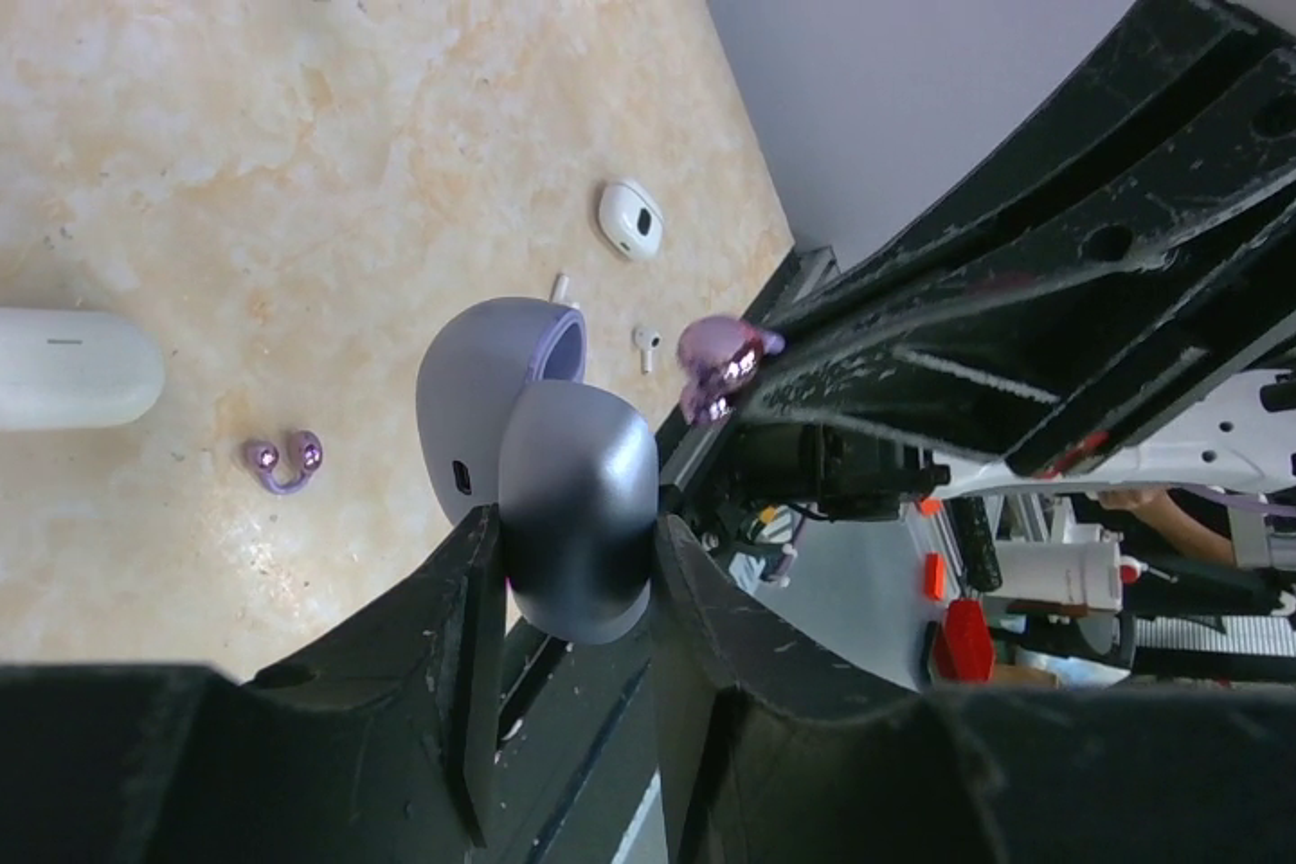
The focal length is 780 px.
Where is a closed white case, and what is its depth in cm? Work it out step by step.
Position in the image: (44, 369)
Opposite edges: (45, 310), (45, 429)
Size in the image = 429 - 310 = 119 px
Physical size: about 3.9 cm
Distance = focal length * physical size / size in the image = 780 * 3.9 / 119 = 25.6 cm
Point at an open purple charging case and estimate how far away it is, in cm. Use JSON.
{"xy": [528, 452], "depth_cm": 12.3}
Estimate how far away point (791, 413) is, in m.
0.186
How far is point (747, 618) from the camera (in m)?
0.092
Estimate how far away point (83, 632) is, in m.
0.268
